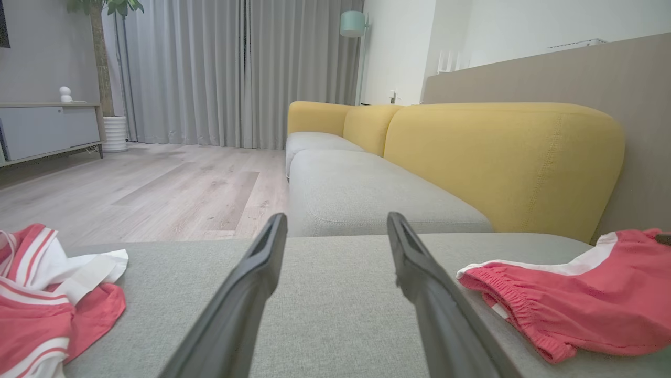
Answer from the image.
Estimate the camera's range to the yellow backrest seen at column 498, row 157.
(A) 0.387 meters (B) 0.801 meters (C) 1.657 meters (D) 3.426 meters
(B)
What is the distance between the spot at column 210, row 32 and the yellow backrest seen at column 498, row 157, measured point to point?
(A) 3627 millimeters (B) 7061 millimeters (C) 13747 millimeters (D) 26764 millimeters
(A)
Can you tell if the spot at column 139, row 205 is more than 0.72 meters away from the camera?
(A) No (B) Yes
(B)
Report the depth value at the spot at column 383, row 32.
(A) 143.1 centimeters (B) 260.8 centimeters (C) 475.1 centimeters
(B)
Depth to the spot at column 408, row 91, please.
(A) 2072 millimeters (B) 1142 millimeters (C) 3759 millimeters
(A)
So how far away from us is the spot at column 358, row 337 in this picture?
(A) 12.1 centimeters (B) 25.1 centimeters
(B)
